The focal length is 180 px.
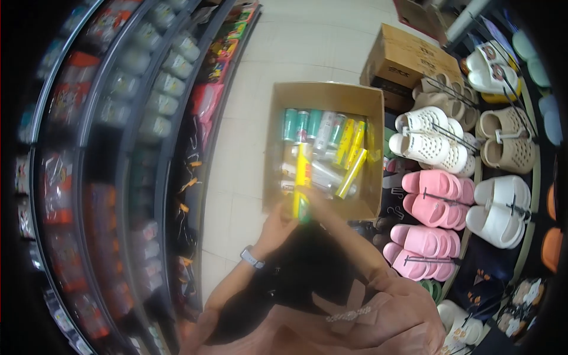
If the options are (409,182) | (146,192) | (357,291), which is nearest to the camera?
(357,291)

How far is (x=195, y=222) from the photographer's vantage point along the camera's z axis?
131.9cm

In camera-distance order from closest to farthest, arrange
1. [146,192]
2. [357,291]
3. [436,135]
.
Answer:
[357,291], [436,135], [146,192]

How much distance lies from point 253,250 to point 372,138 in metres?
0.623

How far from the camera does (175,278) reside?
1.123 metres

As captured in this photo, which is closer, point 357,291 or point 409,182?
point 357,291

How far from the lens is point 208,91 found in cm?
114.6

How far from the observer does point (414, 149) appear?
0.557 m

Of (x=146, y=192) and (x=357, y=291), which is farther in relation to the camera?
(x=146, y=192)

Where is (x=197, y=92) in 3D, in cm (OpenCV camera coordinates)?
(-70.7, -72.0, 112.8)

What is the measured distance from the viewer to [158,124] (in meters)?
0.798

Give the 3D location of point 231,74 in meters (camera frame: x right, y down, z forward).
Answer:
(-0.498, -0.942, 1.275)

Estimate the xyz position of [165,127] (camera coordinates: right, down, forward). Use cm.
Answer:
(-74.8, -35.3, 86.3)

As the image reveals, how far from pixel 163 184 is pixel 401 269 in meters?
1.337

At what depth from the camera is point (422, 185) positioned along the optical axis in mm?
543

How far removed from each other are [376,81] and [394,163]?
0.534 meters

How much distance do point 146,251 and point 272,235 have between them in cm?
102.4

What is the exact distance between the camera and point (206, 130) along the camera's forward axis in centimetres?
123.2

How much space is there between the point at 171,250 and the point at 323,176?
1203 millimetres

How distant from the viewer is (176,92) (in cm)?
81.9

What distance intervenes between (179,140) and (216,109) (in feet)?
1.283

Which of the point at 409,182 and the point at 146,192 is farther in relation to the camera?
the point at 146,192

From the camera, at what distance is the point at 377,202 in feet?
1.942
